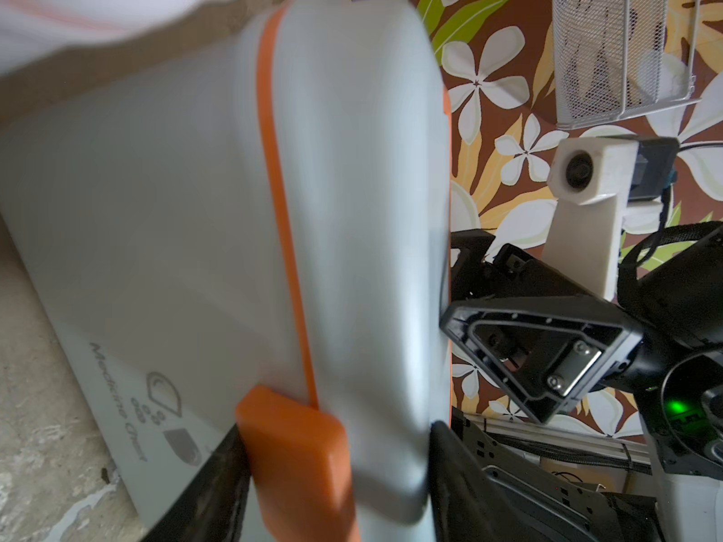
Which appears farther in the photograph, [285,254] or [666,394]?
[666,394]

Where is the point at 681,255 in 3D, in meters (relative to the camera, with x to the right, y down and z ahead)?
(0.209, -0.010, 0.215)

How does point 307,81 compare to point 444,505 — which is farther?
point 444,505

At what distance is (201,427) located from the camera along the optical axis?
10.7cm

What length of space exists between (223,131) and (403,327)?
56 millimetres

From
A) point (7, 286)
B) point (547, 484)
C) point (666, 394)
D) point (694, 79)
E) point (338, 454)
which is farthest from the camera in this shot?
point (694, 79)

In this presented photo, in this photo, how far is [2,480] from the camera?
111mm

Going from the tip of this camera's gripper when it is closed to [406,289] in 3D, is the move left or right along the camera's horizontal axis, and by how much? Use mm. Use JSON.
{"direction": "right", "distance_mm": 17}

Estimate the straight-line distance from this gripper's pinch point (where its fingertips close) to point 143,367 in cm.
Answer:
7.7

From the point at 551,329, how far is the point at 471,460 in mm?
97

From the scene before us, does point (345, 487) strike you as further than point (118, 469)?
No

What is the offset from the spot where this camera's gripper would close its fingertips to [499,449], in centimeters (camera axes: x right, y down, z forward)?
(17.0, 15.0, 28.3)

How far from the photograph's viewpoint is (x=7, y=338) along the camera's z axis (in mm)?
111

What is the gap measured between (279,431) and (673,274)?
0.261 meters

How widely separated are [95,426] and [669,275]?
0.345 metres

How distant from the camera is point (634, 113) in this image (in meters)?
0.442

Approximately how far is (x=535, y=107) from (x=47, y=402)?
0.607 m

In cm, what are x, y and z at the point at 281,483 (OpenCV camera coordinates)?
(-2.2, 5.4, 8.1)

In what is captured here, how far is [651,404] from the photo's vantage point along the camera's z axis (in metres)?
0.230

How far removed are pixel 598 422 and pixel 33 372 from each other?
83.9 cm

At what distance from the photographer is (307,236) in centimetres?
6.3

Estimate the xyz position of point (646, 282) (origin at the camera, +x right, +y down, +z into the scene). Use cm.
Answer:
(19.5, 0.7, 22.4)

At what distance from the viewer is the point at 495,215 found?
21.78 inches

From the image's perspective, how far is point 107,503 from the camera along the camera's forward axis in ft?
0.483

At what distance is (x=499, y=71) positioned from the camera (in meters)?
0.478

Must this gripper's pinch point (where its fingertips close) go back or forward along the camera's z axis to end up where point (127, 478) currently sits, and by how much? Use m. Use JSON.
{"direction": "forward", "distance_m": 0.053}

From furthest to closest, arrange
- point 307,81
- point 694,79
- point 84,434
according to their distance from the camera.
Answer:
1. point 694,79
2. point 84,434
3. point 307,81
